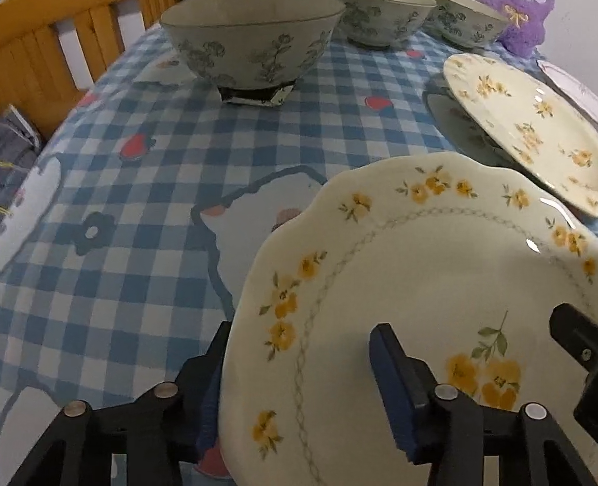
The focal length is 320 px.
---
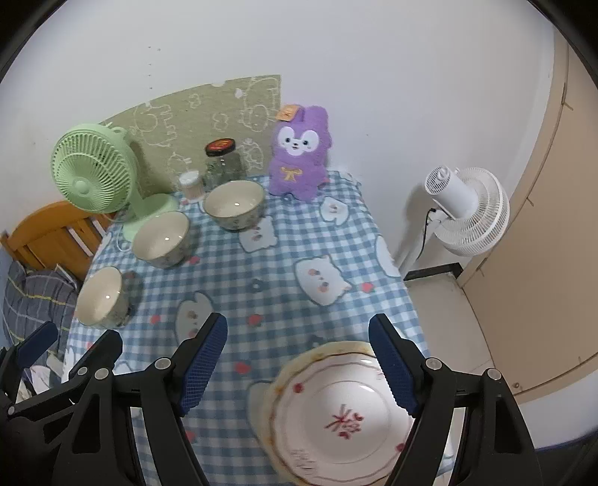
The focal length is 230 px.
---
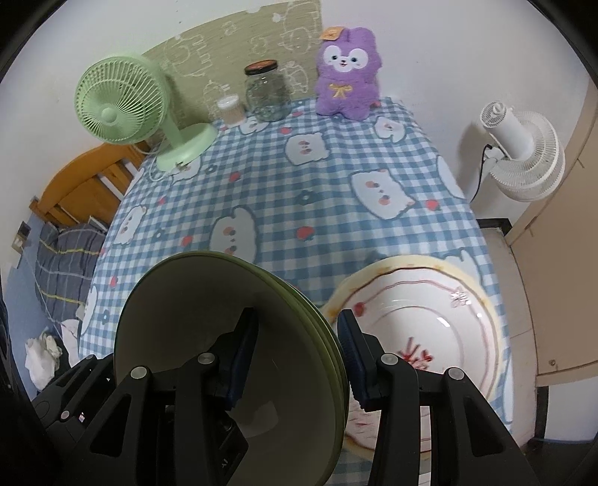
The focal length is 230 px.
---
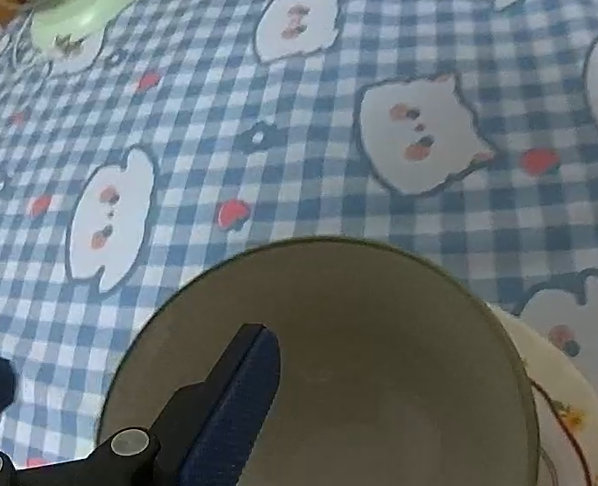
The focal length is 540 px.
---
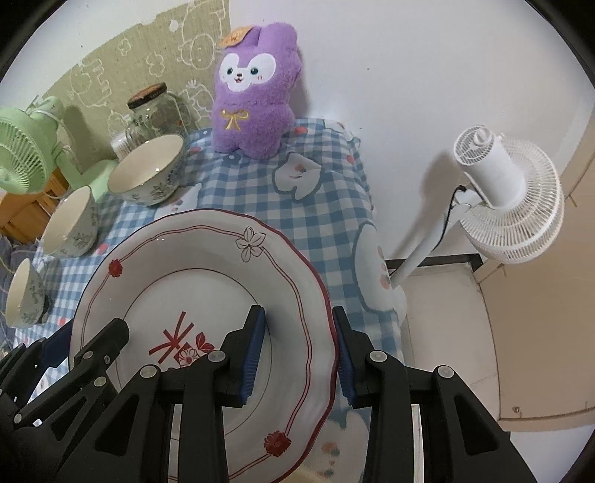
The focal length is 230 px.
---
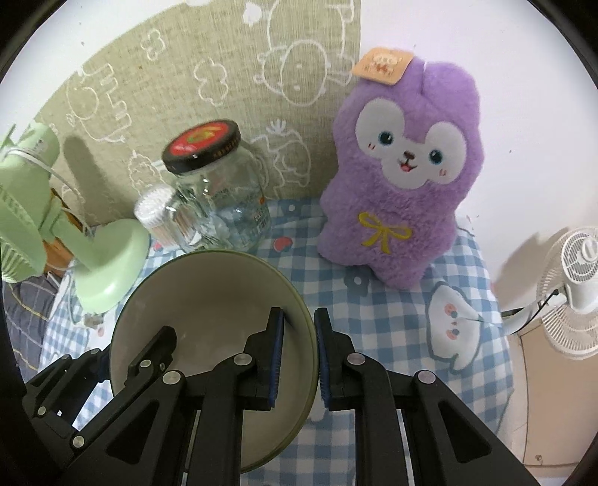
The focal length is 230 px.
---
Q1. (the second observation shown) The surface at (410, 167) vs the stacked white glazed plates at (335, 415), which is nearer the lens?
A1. The stacked white glazed plates at (335, 415).

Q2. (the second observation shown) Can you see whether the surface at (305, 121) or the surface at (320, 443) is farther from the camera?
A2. The surface at (305, 121).

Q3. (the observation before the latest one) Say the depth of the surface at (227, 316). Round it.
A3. ~0.13 metres.

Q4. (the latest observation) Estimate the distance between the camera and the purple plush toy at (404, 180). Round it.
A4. ~0.15 metres.

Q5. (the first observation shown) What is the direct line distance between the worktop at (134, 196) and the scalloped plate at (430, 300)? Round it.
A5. ~0.17 metres.

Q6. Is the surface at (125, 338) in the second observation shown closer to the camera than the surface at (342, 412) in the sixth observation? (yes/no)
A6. No.

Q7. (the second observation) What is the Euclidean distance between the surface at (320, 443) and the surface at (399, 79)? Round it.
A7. ~0.74 metres.

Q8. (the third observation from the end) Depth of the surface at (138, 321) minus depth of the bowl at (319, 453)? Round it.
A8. ~0.17 metres.

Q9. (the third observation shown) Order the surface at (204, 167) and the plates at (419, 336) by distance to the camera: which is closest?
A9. The plates at (419, 336).

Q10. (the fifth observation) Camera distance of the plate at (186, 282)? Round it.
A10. ~0.14 metres.

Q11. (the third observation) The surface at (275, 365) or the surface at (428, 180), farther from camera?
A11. The surface at (428, 180).

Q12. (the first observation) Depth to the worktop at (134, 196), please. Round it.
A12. ~0.17 metres.

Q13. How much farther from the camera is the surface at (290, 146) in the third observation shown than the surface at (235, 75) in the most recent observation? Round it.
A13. 0.23 metres.

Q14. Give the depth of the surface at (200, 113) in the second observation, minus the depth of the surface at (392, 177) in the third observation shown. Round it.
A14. 0.11 metres.

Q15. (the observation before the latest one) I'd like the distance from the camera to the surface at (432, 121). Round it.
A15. ~0.37 metres.

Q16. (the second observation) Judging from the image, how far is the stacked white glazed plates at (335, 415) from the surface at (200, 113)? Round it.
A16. ~0.63 metres.

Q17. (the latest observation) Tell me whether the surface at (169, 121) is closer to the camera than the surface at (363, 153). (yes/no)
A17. No.

